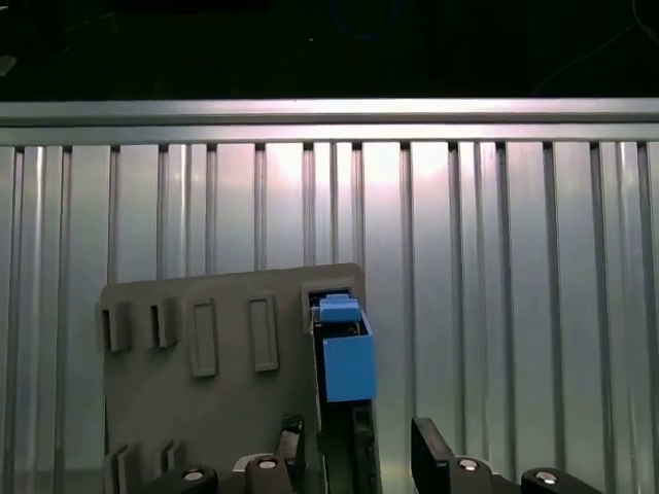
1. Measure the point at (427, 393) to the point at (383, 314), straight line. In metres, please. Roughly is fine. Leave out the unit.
0.07
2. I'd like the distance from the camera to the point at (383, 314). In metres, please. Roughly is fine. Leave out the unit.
0.33
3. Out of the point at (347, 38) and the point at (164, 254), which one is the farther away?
point at (347, 38)
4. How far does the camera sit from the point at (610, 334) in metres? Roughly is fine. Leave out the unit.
0.33
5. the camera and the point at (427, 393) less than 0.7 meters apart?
Yes.
